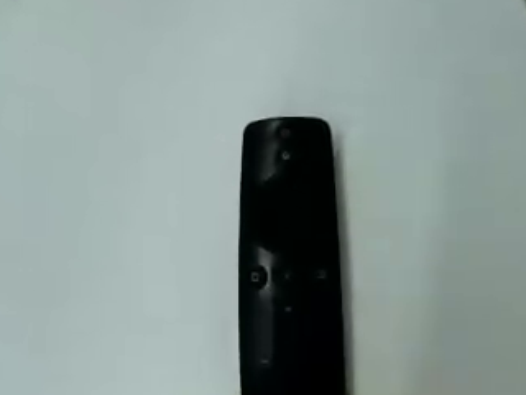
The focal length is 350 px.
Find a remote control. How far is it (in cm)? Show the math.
Location: (288, 295)
Endpoints: (238, 312), (340, 306)
Apparent span = sqrt((340 - 238)^2 + (312 - 306)^2) = 102 px
True span ≈ 3.4 cm
Depth = focal length * true span / apparent span = 350 * 3.4 / 102 = 11.7 cm
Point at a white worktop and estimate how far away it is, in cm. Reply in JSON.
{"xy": [87, 229], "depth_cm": 14.8}
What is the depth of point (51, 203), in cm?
15.3
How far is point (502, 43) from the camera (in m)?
0.168
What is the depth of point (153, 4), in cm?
18.9
